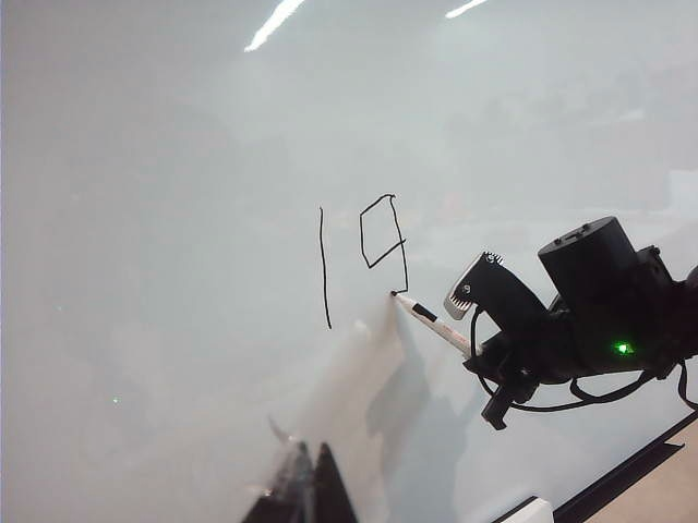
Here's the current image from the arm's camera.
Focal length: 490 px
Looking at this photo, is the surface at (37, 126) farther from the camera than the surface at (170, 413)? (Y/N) N
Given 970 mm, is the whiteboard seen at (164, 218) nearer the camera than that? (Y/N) Y
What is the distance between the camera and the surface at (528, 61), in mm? 605
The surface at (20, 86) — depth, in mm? 383
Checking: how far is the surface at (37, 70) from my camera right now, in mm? 386
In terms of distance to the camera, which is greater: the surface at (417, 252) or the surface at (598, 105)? surface at (598, 105)
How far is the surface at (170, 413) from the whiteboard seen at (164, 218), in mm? 182
